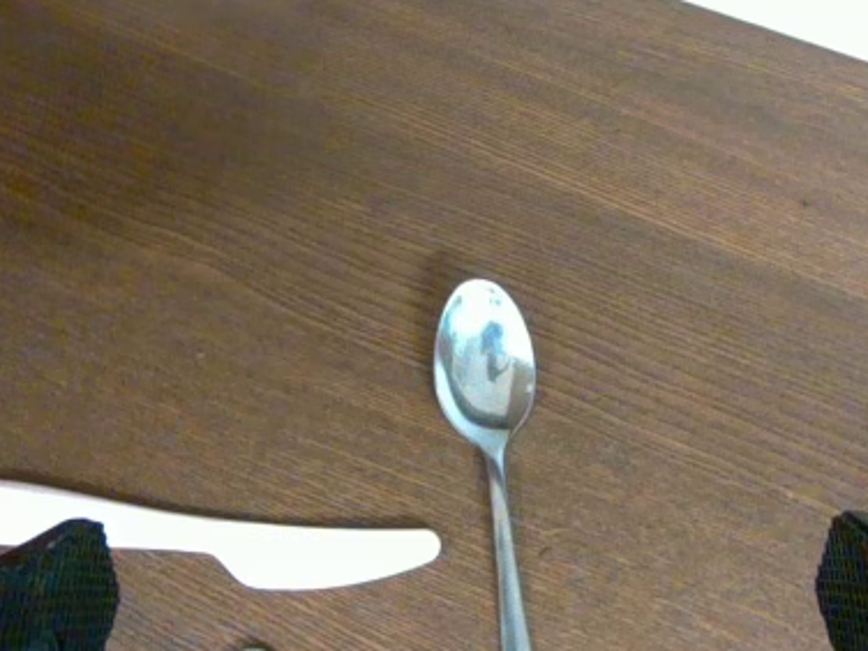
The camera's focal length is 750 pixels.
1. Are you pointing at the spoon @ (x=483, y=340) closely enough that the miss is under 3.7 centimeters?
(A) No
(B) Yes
(A)
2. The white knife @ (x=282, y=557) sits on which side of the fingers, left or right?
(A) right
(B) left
(B)
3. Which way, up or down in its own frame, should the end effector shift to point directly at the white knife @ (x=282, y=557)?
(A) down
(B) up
(A)
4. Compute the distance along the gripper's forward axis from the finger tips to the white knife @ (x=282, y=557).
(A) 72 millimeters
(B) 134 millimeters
(B)
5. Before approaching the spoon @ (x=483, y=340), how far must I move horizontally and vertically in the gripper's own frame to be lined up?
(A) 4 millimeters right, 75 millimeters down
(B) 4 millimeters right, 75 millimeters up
(A)
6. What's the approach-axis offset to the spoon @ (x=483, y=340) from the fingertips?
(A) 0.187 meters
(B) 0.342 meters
(A)
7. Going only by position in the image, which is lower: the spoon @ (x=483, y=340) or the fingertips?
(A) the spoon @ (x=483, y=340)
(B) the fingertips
(B)
